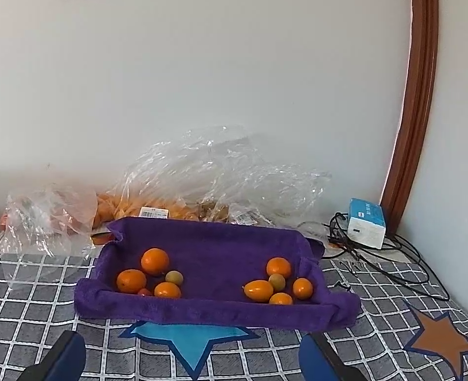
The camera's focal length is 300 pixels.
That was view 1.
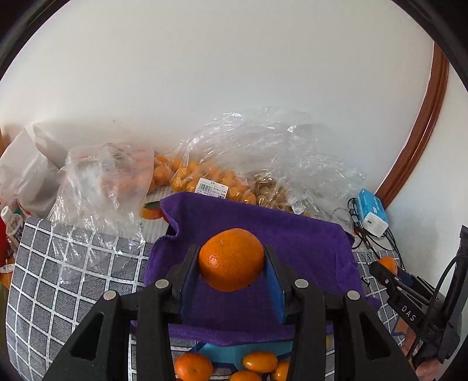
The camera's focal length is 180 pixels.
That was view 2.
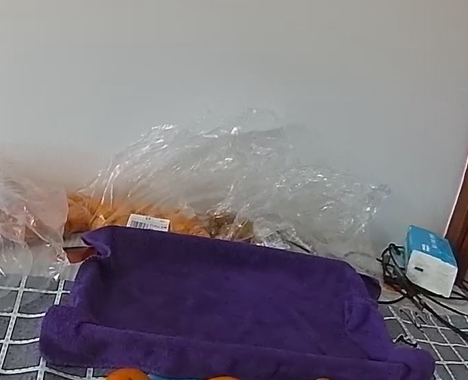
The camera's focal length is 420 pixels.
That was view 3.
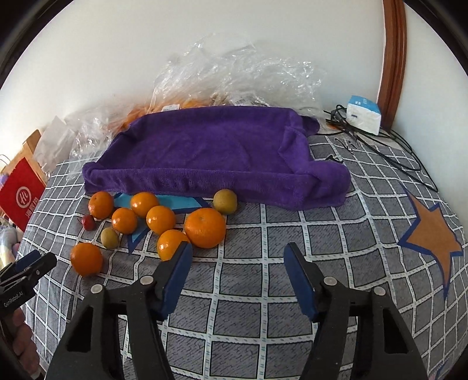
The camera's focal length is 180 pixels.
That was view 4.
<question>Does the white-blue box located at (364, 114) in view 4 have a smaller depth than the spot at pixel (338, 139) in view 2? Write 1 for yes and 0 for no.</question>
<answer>1</answer>
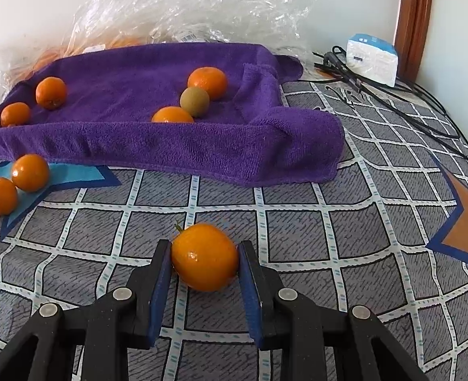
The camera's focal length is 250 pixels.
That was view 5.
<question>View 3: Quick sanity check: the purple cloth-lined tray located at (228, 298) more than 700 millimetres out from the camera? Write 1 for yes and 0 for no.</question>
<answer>0</answer>
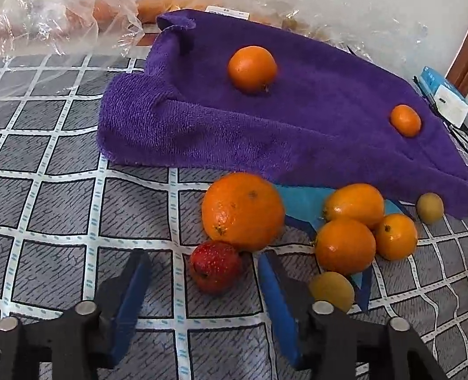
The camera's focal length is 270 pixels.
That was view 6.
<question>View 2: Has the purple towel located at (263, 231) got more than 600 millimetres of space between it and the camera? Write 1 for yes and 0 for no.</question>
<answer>0</answer>
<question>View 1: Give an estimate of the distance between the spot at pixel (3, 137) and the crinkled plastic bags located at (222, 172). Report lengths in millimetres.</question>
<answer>around 500 millimetres</answer>
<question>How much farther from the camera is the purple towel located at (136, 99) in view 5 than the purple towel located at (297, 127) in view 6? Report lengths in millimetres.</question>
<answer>83 millimetres</answer>
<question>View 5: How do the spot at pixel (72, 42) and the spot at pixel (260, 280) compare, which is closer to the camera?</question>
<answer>the spot at pixel (260, 280)</answer>
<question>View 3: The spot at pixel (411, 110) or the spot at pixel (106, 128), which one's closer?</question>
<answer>the spot at pixel (106, 128)</answer>
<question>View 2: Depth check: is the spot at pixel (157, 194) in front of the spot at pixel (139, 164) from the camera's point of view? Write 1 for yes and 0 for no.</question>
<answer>0</answer>
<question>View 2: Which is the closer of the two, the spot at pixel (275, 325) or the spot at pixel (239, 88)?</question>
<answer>the spot at pixel (275, 325)</answer>
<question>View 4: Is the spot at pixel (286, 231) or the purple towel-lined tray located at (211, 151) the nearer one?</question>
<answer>the spot at pixel (286, 231)</answer>
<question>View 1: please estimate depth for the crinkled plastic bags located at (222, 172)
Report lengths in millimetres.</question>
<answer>around 640 millimetres</answer>
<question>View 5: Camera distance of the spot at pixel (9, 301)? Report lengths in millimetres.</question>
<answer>around 93 millimetres</answer>
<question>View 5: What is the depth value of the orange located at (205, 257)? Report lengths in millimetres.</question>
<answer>around 99 millimetres</answer>
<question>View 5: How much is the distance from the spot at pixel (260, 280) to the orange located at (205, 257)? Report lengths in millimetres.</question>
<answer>around 26 millimetres</answer>
